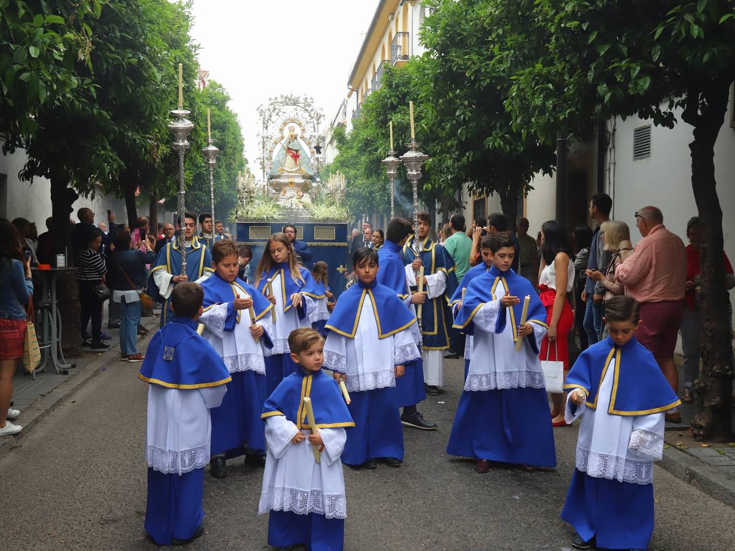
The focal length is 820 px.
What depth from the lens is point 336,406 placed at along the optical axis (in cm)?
438

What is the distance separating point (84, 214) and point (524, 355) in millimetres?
8578

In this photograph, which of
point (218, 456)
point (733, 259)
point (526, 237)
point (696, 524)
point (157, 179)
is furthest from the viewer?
point (157, 179)

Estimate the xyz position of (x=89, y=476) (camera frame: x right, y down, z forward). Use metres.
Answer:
(-2.06, 1.49, 6.04)

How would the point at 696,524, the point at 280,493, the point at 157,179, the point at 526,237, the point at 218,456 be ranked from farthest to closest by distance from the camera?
the point at 157,179
the point at 526,237
the point at 218,456
the point at 696,524
the point at 280,493

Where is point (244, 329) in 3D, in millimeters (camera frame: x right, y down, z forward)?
(-934, 408, 6235)

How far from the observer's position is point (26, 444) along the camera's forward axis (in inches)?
277

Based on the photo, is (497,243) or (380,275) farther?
(380,275)

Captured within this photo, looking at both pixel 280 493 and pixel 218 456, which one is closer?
pixel 280 493

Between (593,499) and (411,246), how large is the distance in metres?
5.39

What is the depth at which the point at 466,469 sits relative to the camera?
6.16m

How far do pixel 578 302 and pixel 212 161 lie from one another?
328 inches

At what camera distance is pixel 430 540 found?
4.67 m

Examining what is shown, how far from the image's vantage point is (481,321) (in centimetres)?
600

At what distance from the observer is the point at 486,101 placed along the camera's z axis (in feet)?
45.8

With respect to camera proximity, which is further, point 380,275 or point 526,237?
point 526,237

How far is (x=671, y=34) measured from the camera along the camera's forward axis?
6.11 meters

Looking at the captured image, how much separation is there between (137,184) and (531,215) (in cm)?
933

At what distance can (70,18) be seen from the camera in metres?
6.43

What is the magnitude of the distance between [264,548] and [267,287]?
9.87 feet

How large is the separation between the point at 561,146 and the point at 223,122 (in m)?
27.7

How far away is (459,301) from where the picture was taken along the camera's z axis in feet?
21.2

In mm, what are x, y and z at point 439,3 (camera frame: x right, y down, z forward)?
(1360, -5135, 15556)
